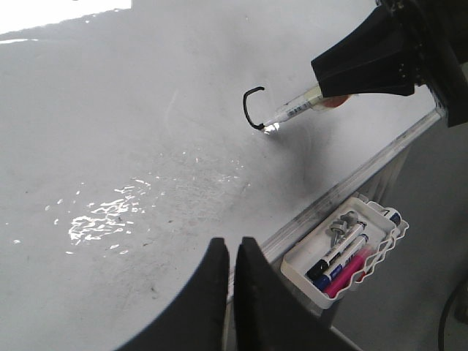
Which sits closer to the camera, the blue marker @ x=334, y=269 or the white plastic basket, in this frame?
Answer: The blue marker.
